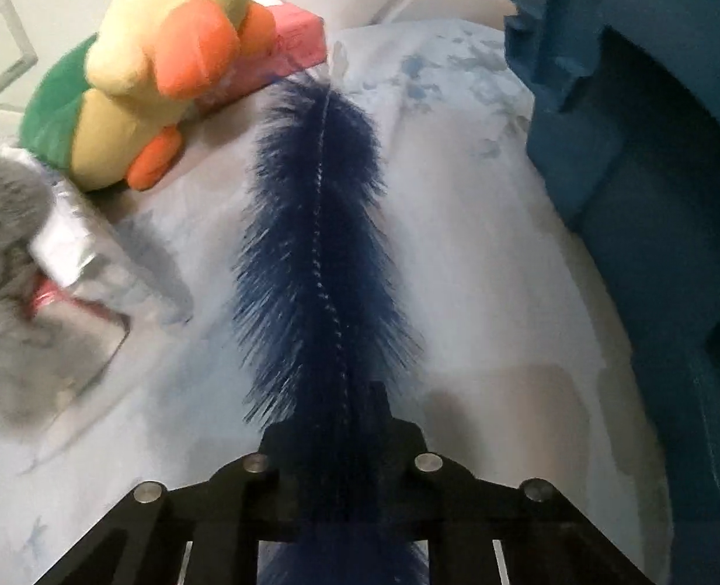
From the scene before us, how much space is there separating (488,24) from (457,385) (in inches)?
16.44

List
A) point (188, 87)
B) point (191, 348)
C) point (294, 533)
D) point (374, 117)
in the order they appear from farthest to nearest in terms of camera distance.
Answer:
point (374, 117) → point (191, 348) → point (188, 87) → point (294, 533)

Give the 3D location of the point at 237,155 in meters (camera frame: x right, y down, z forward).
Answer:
(-0.071, -0.081, 0.194)

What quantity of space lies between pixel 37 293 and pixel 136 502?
91mm

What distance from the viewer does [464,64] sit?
0.24m

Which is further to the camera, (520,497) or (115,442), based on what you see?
(115,442)

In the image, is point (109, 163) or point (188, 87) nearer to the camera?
point (188, 87)

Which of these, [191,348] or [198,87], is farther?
[191,348]

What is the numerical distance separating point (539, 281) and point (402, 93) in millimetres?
155

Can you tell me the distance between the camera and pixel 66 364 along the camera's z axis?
4.09 inches

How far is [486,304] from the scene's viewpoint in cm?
14.6

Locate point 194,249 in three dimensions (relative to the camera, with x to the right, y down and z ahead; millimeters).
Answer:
(-81, -21, 163)

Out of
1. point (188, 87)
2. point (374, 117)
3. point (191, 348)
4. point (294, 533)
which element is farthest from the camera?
point (374, 117)

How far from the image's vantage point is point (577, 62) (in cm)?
7.4

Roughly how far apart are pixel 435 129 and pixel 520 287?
0.363ft

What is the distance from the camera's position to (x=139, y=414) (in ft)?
0.41

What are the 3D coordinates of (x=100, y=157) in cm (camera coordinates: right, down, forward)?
(-12.7, -6.8, 13.5)

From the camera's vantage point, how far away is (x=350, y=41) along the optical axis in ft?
0.88

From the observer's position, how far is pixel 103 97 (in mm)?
118

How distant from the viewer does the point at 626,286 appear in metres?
0.13

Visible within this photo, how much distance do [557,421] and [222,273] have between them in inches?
6.20

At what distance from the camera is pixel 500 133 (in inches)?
7.81

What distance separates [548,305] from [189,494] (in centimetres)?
15.0
